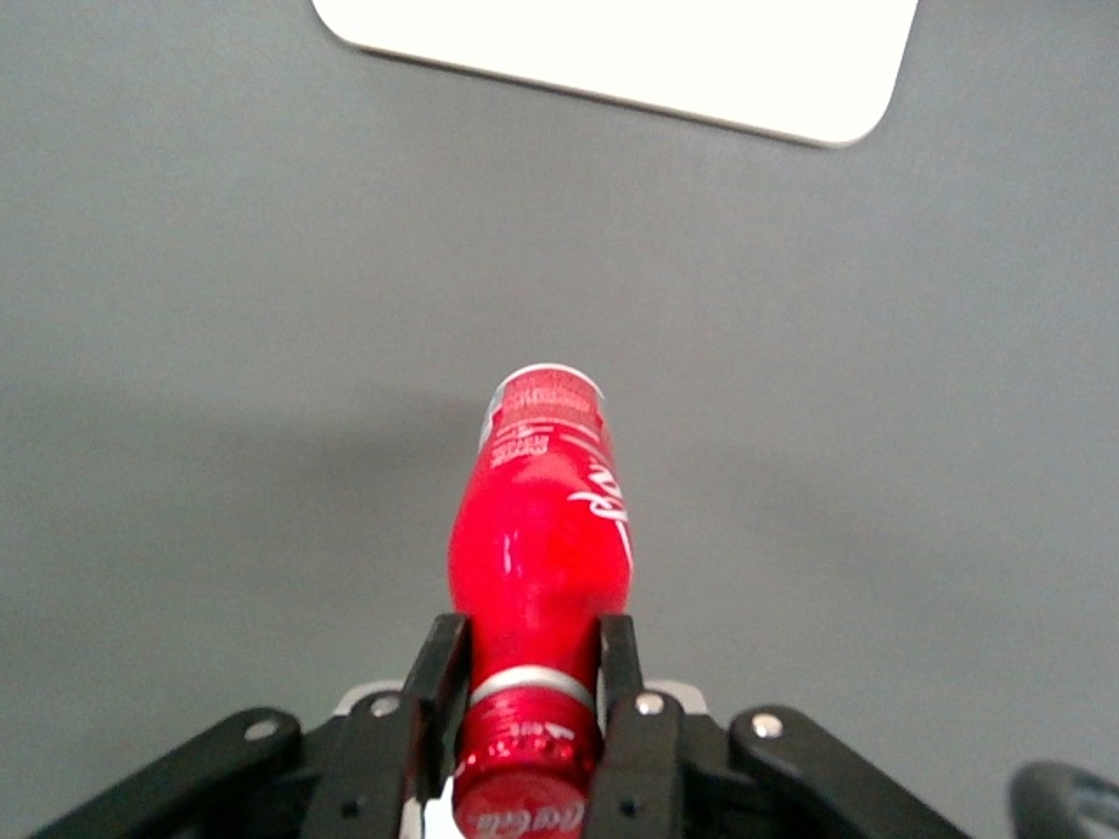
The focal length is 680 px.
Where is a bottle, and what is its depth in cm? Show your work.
Pixel: (539, 535)
Opposite edges: (453, 601), (625, 601)
Span in pixels = 625 - 453 = 172 px
Actual span: about 4.0 cm
Distance = focal length * actual span / span in pixels = 680 * 4.0 / 172 = 15.8 cm
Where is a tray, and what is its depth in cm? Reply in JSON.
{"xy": [700, 53], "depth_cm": 42.9}
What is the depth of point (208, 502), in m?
0.500
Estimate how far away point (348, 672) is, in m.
0.542
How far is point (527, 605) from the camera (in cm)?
14.2
